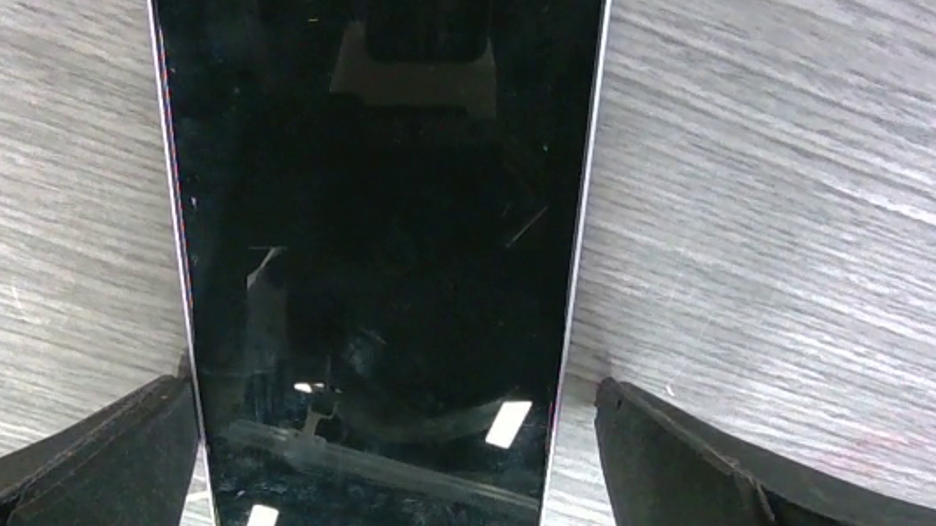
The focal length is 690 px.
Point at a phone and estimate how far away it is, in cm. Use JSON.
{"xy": [377, 53], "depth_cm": 11.7}
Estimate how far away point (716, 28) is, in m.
0.125
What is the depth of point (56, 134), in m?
0.131
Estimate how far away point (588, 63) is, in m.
0.120
